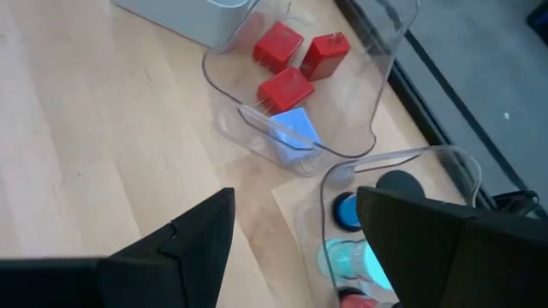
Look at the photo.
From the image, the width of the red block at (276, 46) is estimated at 2 in.
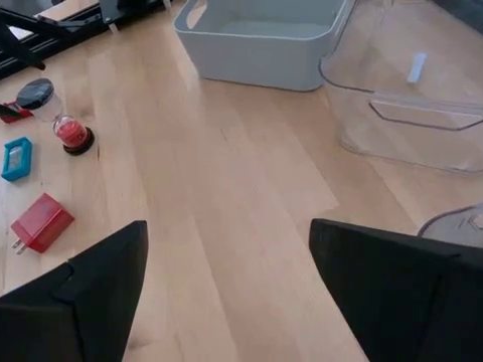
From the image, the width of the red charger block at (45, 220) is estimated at 2 in.
